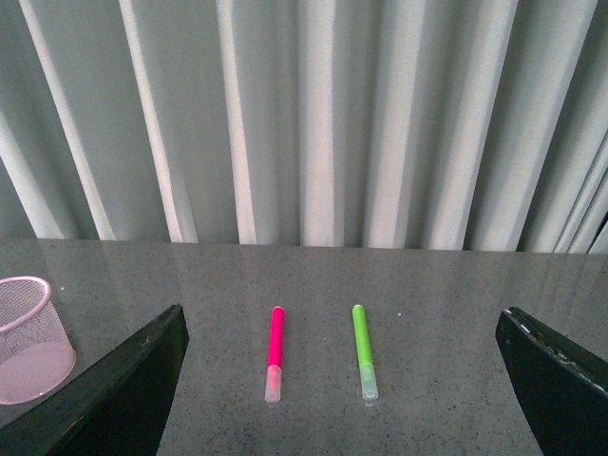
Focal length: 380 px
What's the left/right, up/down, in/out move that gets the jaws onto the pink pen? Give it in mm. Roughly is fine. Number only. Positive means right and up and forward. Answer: [-42, -263, 240]
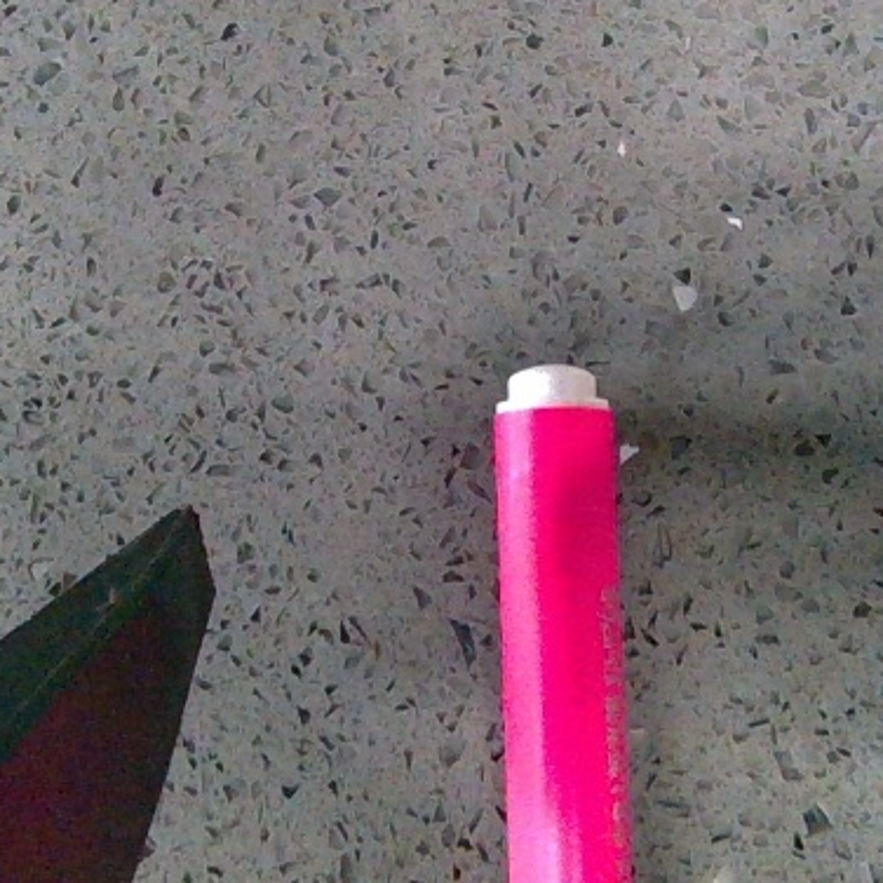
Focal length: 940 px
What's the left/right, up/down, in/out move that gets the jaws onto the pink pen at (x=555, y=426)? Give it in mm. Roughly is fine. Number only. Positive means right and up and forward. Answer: [-1, 1, 19]
